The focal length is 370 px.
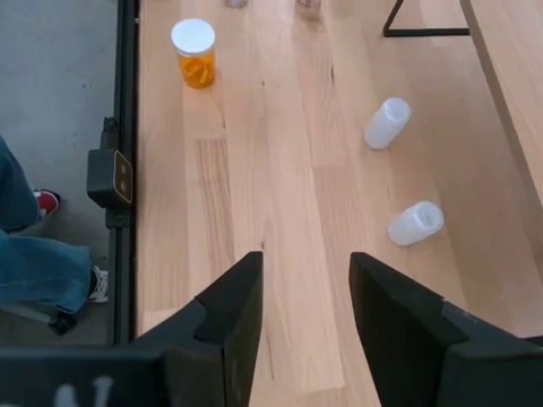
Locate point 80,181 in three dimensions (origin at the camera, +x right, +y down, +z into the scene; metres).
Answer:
(-0.633, -0.073, 1.231)

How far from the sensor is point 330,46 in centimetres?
47.1

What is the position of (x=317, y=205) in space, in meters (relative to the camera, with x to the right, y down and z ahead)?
(0.050, 0.002, 0.402)

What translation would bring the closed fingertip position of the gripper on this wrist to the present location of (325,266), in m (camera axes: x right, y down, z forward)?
(0.043, 0.047, 0.273)

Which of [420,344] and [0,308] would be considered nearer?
[420,344]

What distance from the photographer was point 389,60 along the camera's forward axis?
47.2 cm

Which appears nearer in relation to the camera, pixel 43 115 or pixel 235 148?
pixel 235 148

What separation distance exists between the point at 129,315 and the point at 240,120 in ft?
0.78

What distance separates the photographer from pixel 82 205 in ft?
3.96

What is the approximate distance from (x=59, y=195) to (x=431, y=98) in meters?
1.18

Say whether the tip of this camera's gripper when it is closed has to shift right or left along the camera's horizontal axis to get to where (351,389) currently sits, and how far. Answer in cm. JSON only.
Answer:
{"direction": "right", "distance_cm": 6.3}

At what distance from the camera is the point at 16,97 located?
131.3 centimetres

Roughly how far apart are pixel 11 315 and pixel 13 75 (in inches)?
33.71

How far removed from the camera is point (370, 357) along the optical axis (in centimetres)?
9.2

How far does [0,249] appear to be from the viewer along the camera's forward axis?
2.174 ft

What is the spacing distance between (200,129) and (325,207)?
16.6 centimetres

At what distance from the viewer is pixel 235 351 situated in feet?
0.21

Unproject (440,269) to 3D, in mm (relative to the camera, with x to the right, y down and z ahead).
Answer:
(181, 71, 390)

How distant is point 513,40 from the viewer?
0.31 metres

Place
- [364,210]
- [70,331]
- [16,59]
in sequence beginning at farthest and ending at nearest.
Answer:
[16,59] > [70,331] > [364,210]

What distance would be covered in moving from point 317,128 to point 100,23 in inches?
54.61

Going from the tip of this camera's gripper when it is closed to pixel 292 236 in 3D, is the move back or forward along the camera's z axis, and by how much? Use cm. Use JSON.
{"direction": "forward", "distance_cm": 28.0}

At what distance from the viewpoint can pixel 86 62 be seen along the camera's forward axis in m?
1.38

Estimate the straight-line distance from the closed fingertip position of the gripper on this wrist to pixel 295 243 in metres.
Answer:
0.28

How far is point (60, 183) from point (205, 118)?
1013mm

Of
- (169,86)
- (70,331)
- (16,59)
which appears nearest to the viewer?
(169,86)

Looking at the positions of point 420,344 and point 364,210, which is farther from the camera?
point 364,210
